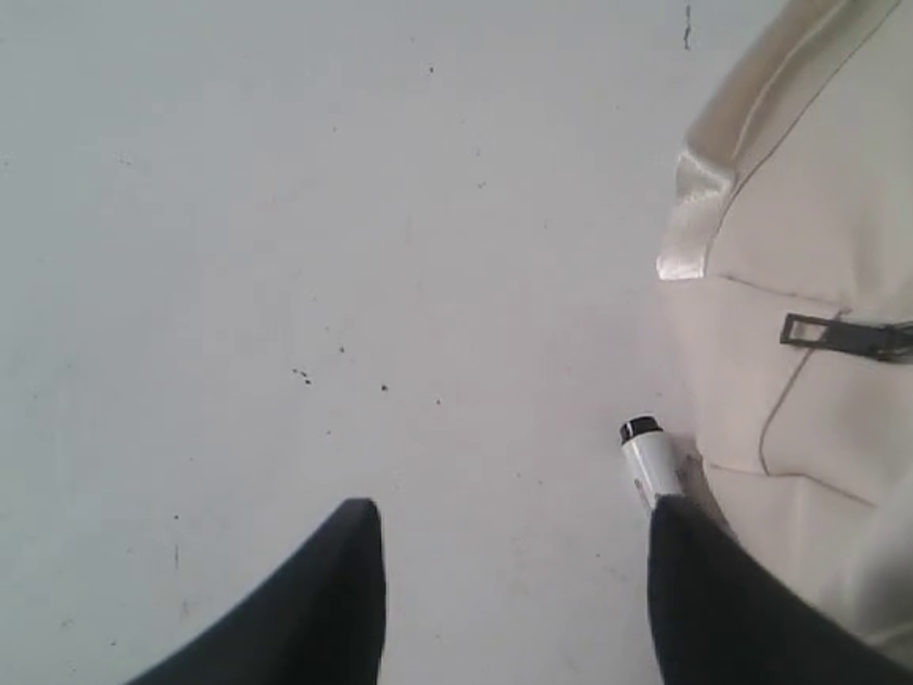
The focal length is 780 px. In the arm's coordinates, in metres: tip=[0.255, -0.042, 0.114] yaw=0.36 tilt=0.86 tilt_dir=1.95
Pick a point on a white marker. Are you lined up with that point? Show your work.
White marker: pixel (644, 464)
Spot straight below the gripper: (513, 654)
Offset right in the image ≈ 0.039 m
Offset up in the image ≈ 0.052 m
Image right, in the arm's axes = (cos(yaw), sin(yaw)) = (cos(0.36), sin(0.36)) = (0.936, 0.352)
Image up, in the arm's axes = (-sin(yaw), cos(yaw)) = (-0.352, 0.936)
Move = offset right × image right + offset up × image up = 0.039 × (0.936, 0.352) + 0.052 × (-0.352, 0.936) = (0.018, 0.062) m
Target = tip + move = (0.255, -0.042) + (0.018, 0.062) = (0.273, 0.020) m
Distance to move = √(0.018² + 0.062²) = 0.065 m
Lined up (within 0.02 m)? 0.065 ≥ 0.02, so no
